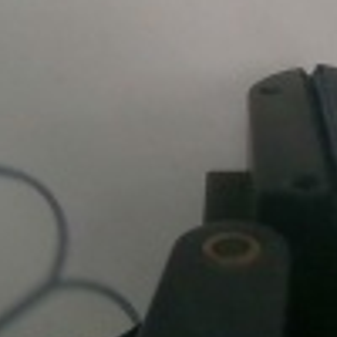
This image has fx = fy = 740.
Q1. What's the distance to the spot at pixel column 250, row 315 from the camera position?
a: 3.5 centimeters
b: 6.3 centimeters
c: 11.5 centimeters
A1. b

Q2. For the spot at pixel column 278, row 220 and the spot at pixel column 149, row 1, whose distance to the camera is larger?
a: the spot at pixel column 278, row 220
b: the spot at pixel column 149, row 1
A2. b

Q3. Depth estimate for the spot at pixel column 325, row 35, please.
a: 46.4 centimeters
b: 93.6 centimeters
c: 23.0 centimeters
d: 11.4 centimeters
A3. d

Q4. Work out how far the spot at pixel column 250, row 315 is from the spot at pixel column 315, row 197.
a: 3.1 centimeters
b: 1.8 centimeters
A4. b

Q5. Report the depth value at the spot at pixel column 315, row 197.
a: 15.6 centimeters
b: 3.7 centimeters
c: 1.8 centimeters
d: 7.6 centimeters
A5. d

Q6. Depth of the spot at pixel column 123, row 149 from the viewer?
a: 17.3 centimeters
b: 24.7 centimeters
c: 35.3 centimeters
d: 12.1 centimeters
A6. d

